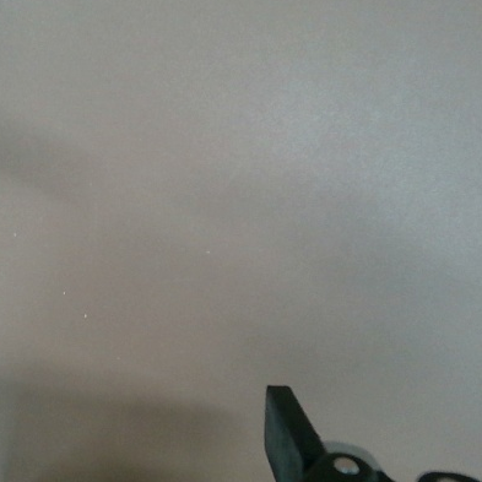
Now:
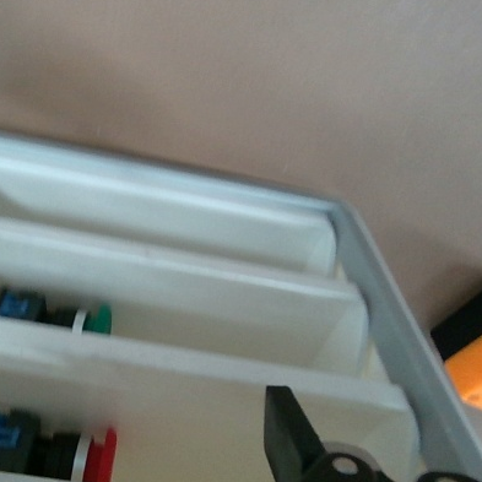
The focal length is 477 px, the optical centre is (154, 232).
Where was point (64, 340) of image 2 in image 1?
out of view
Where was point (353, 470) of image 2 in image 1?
on the gripper
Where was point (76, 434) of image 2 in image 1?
out of view
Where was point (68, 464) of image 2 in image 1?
out of view
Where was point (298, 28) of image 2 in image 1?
[235, 436]
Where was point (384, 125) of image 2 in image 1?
hidden
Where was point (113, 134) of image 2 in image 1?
out of view
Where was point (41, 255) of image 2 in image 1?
out of view
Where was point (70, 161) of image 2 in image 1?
out of view
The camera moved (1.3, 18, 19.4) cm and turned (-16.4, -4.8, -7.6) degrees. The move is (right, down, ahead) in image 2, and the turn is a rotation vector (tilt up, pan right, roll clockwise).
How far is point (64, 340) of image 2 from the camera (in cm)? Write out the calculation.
Match in image 1: out of view, so can't triangulate
Estimated depth ≈ 19.9 cm
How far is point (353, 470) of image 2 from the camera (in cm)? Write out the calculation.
Match in image 1: it moves with the camera, so can't triangulate
Estimated depth ≈ 10.3 cm
